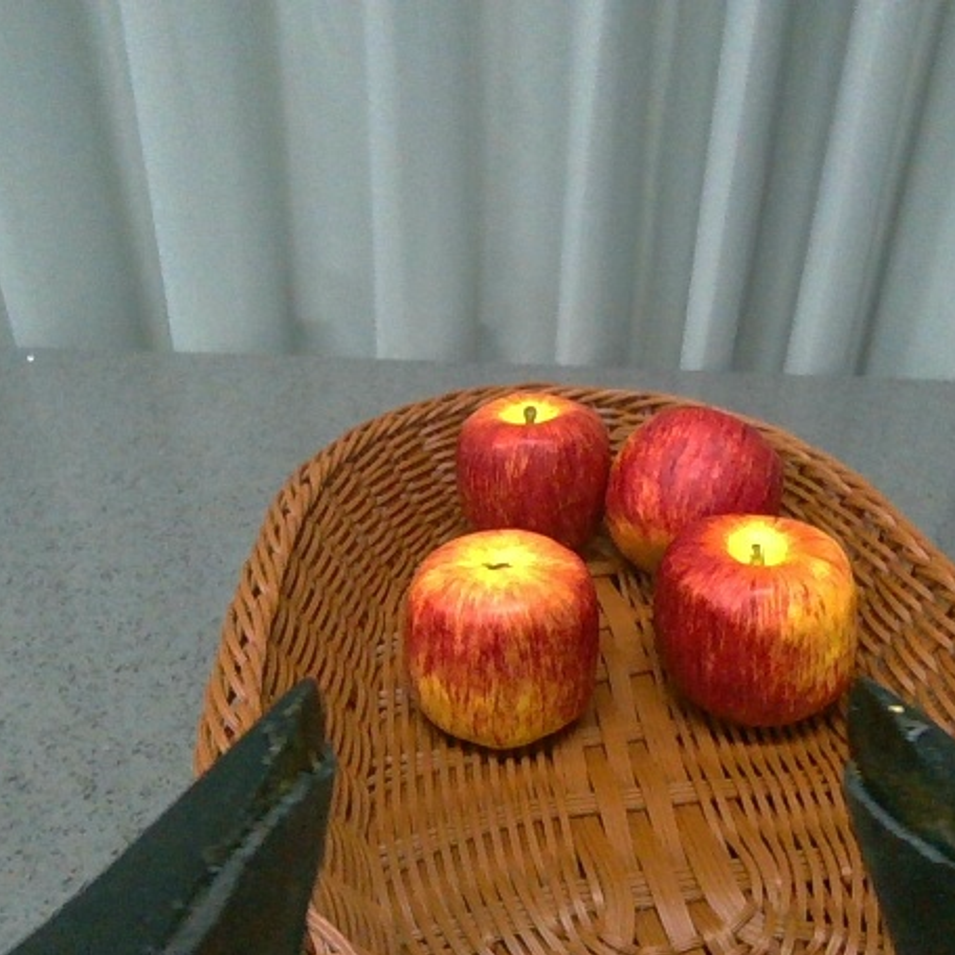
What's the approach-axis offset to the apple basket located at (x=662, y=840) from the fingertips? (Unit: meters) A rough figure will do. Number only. 0.09
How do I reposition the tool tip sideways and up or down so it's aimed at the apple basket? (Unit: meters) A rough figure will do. right 0.04 and down 0.14
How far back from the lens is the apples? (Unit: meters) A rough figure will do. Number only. 0.25
